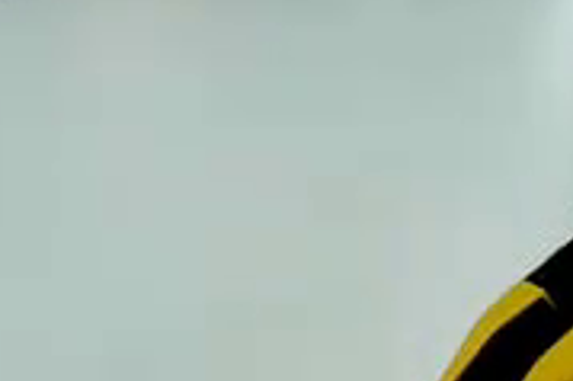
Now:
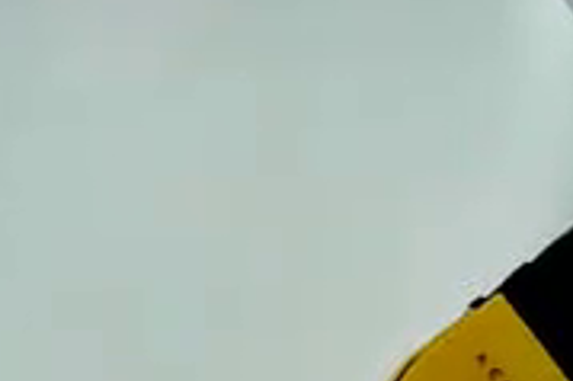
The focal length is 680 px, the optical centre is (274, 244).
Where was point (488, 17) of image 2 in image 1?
[494, 42]
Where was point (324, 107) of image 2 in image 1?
[333, 133]
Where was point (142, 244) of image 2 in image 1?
[157, 265]
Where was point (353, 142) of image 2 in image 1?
[359, 167]
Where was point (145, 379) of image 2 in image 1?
out of view
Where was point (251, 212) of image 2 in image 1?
[260, 235]
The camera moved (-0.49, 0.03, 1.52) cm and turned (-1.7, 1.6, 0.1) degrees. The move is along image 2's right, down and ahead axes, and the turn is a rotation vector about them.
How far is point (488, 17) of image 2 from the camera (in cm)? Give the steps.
Same point in image 1: (494, 42)
Lens distortion: too large to triangulate
Depth by eye ≈ 46.9 cm
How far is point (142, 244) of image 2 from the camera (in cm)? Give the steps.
Same point in image 1: (157, 265)
Lens distortion: small
Without the rotation = (157, 265) rotated by (1.7, -1.6, -0.1) degrees = (137, 245)
Shift in x = 137 − 142 = -5 px, too small to triangulate
Depth by eye ≈ 24.8 cm
